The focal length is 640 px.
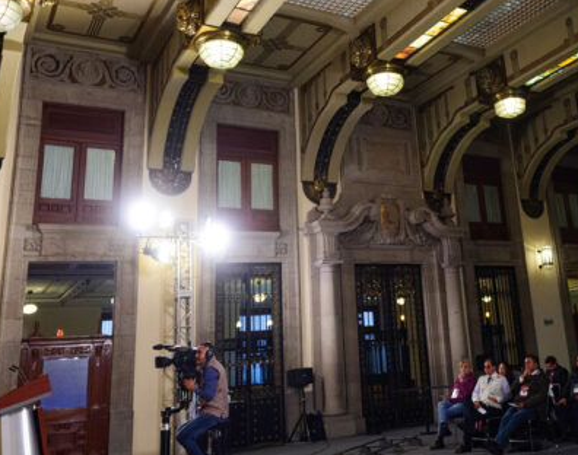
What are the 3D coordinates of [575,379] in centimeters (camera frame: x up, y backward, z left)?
(-219, -885, -410)

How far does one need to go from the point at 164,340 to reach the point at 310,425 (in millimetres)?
2678

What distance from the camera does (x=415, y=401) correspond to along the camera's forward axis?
38.8 feet

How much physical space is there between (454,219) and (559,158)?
10.4ft

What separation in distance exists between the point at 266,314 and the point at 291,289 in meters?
0.59

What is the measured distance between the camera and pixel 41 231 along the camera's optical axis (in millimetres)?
9974

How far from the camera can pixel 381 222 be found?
12.1 metres

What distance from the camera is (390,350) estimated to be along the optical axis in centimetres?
1190

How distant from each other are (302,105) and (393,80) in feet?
9.74

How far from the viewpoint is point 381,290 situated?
39.6 feet

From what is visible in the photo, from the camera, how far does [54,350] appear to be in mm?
9925

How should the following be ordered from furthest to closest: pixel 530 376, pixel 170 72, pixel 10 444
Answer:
pixel 170 72, pixel 530 376, pixel 10 444

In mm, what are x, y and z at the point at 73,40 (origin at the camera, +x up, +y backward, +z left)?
(3011, -10543, 3375)

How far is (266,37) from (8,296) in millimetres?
5414

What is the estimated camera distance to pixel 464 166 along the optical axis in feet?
44.8

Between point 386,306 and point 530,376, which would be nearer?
point 530,376

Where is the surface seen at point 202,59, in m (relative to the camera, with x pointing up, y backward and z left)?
(2.28, -8.66, 1.15)

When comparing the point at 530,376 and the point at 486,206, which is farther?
the point at 486,206

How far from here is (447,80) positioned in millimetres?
11892

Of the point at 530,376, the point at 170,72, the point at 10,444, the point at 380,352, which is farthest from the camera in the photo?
the point at 380,352

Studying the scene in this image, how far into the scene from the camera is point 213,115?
37.5ft

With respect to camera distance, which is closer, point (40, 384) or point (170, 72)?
point (40, 384)

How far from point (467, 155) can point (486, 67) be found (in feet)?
9.56
